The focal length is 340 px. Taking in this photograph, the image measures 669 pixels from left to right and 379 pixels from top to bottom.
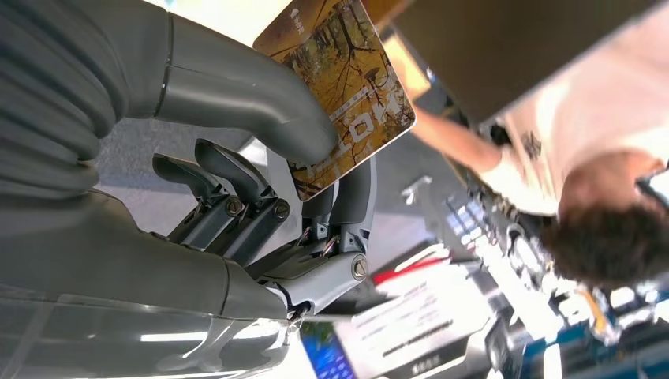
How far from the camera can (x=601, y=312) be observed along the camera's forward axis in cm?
178.0

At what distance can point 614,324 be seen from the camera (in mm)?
1760

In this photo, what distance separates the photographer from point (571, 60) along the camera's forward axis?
268 mm

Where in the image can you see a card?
[344, 87]
